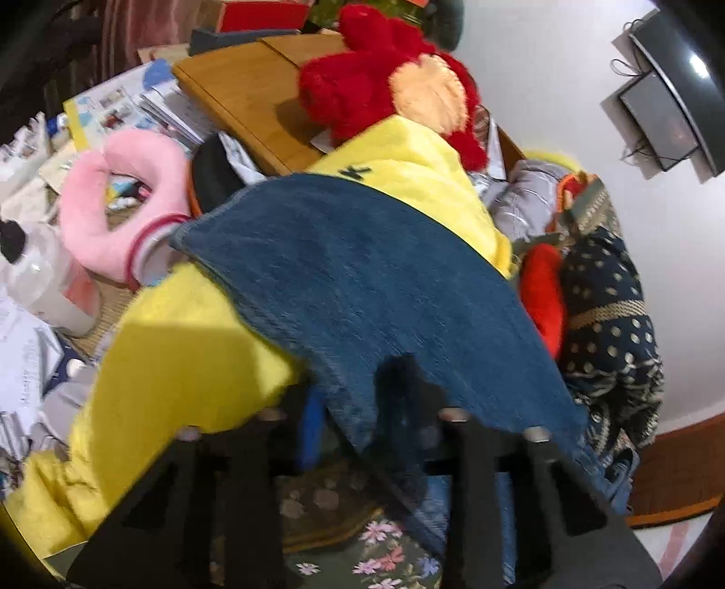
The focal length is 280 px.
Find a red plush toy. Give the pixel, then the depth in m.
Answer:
(385,100), 0.219 m

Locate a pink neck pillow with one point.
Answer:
[113,217]

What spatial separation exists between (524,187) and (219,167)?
0.429m

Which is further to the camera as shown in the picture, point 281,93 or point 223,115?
point 281,93

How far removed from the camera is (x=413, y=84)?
0.743 feet

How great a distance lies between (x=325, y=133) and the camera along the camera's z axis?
0.265 m

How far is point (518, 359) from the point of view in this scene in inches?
5.46

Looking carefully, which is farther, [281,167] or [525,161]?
[525,161]

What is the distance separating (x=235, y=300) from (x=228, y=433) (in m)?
0.055

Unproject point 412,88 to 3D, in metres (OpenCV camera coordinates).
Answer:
(0.055, -0.211, 0.227)

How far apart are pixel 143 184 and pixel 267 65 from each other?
220mm

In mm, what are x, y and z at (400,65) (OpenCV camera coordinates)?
(42, -236, 215)

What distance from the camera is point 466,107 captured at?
0.932 ft

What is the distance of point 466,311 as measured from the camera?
13.6 cm

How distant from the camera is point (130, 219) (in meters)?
0.182

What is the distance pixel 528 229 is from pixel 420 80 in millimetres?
243

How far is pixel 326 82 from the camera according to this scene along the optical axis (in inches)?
7.66

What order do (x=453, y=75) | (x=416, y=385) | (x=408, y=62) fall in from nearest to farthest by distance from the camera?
(x=416, y=385)
(x=408, y=62)
(x=453, y=75)

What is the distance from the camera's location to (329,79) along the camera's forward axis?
0.195 meters

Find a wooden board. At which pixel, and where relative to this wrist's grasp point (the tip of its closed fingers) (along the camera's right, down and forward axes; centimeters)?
(254,90), offset (-12.3, -27.3, 11.5)

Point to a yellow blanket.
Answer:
[182,362]
